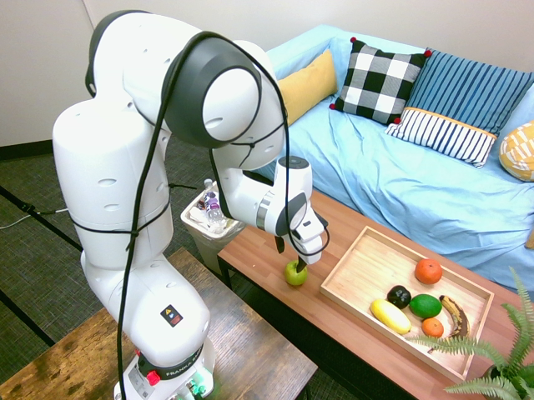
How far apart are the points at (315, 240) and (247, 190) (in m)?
0.213
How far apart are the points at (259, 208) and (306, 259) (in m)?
0.218
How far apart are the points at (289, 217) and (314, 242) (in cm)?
15.1
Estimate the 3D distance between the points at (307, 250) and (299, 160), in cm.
21.5
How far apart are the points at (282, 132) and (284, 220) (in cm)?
21.9
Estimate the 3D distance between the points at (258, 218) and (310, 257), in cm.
19.5
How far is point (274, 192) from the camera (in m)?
0.679
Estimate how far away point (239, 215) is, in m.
0.705
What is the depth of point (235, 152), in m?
0.495
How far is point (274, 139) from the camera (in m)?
0.484
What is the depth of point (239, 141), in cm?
47.9
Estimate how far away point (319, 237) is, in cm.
78.6
